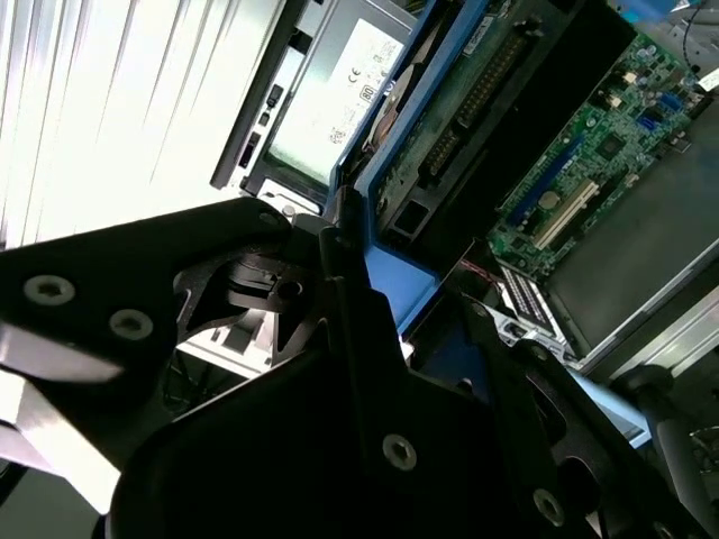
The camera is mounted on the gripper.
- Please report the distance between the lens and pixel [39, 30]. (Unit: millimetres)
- 418 mm.
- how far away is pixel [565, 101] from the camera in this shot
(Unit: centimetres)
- 11.1 cm.
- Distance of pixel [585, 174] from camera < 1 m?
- Yes.
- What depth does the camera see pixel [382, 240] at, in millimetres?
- 132 mm.
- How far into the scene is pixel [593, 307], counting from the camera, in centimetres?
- 41.2 cm.
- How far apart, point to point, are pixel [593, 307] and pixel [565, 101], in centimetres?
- 35.4 cm.
